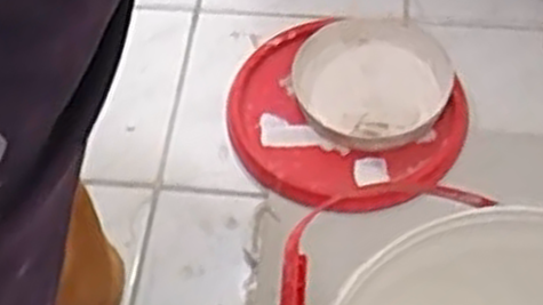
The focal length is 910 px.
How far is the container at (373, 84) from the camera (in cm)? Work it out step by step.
Endpoints: (290, 82), (455, 82)
Actual span ≈ 22.5 cm
Span in pixels = 455 - 290 = 165 px
Depth = focal length · actual span / span in pixels = 910 · 22.5 / 165 = 124.1 cm
